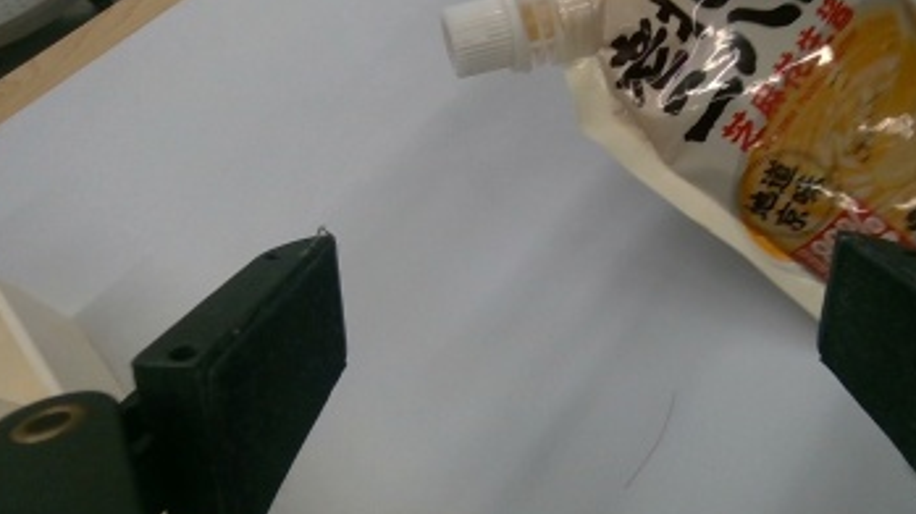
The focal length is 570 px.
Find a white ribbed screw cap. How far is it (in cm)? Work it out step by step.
Location: (481, 24)
Opposite edges: (450, 49), (520, 27)
Span in the image = √((520 - 450)² + (49 - 27)²) = 73 px
Actual span ≈ 1.8 cm
Distance = focal length · actual span / span in the image = 570 · 1.8 / 73 = 14.1 cm
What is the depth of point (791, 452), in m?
0.157
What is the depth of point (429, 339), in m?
0.194
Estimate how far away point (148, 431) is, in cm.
6.3
